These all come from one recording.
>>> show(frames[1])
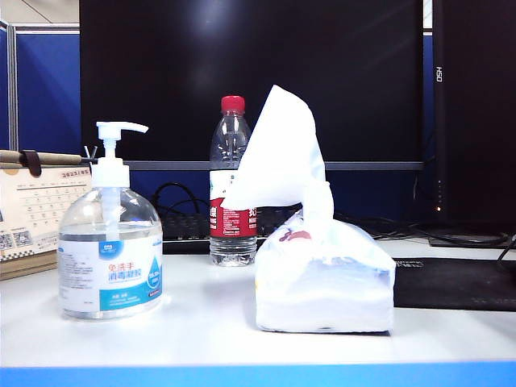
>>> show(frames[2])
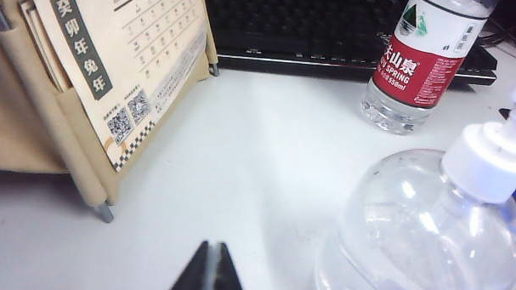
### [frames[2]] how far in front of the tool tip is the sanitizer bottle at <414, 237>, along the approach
around 5.6 centimetres

